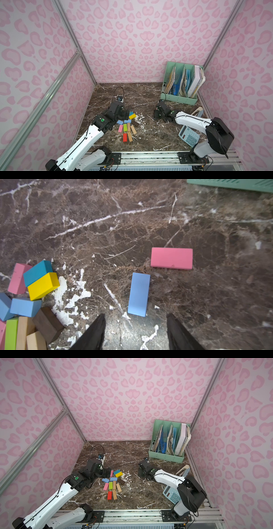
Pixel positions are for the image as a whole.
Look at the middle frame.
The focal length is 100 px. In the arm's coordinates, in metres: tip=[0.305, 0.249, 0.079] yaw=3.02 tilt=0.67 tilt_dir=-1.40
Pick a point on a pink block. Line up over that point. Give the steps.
Pink block: at (171, 258)
Going straight down, the gripper lands at: (143, 306)
Offset right in the image: about 0.043 m
Offset up in the image: about 0.068 m
Image right, in the arm's axes = (cos(yaw), sin(yaw)) = (cos(3.02), sin(3.02)) = (-0.993, 0.121)
Image up, in the arm's axes = (-sin(yaw), cos(yaw)) = (-0.121, -0.993)
Move = offset right * image right + offset up * image up = 0.043 * (-0.993, 0.121) + 0.068 * (-0.121, -0.993) = (-0.051, -0.062) m
Target = tip + move = (0.305, 0.249) + (-0.051, -0.062) = (0.254, 0.187) m
Distance to move = sqrt((-0.051)^2 + (-0.062)^2) = 0.080 m
Lined up to begin with (within 0.02 m)? 0.080 >= 0.02, so no
